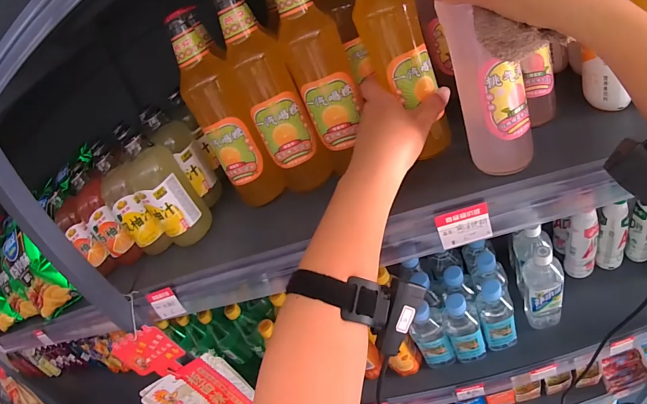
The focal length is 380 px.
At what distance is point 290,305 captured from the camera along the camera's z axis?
293mm

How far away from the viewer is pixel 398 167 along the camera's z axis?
0.328 meters

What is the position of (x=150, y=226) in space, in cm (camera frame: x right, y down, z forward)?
(-24.1, 2.8, 48.7)

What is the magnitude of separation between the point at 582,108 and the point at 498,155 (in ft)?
0.559

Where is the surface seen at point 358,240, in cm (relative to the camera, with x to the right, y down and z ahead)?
(2.8, 3.1, 30.9)

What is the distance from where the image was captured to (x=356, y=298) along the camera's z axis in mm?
292

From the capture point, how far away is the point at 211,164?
0.564 metres

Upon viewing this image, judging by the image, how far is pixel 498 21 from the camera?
0.219 meters

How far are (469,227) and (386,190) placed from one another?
0.302ft

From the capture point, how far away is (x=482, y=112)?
12.21 inches

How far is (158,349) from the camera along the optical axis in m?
0.475

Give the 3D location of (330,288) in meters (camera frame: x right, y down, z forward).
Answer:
(0.004, 0.066, 0.292)

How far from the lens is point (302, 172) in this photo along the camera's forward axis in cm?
47.7

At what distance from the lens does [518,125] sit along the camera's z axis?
31.3 cm

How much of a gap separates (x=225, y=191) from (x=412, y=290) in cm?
34.1

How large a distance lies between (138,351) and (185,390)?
0.340 ft

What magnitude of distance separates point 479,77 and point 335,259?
0.629 feet
